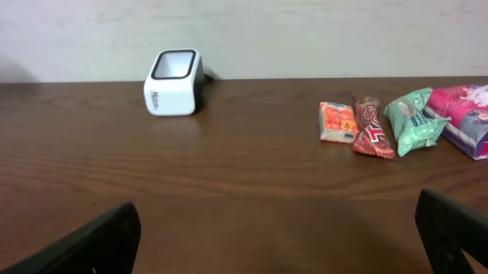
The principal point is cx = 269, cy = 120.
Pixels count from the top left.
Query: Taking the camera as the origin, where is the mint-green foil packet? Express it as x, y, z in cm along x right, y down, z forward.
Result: (19.7, 1.2, 36.3)
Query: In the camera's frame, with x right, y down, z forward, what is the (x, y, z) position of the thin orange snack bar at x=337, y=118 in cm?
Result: (9.9, -0.3, 40.6)
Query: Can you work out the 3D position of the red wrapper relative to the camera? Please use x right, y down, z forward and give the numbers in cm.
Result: (13.4, 3.1, 36.3)
